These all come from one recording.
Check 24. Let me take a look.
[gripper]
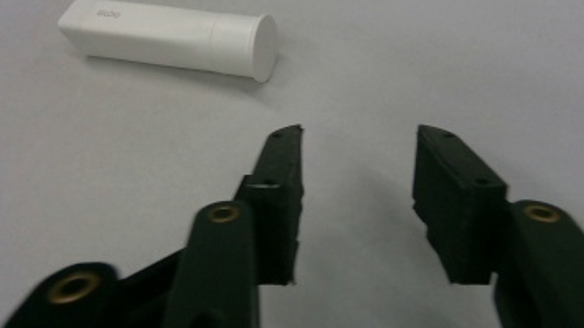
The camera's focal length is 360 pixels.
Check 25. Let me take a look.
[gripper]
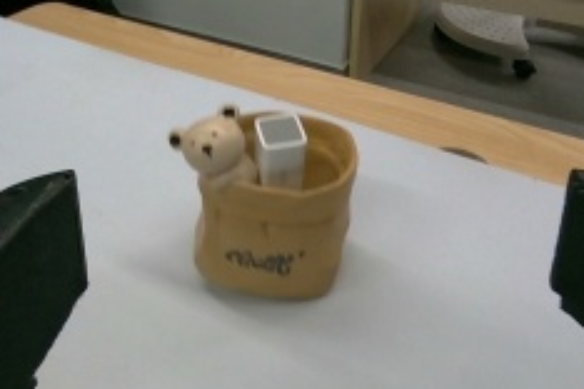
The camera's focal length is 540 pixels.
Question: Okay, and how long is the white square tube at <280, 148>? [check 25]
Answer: 0.033 m or so.

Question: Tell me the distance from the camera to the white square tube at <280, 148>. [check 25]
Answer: Around 0.237 m.

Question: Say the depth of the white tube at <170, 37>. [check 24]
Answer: Estimated at 0.142 m.

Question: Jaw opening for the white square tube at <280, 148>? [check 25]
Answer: About 0.022 m.

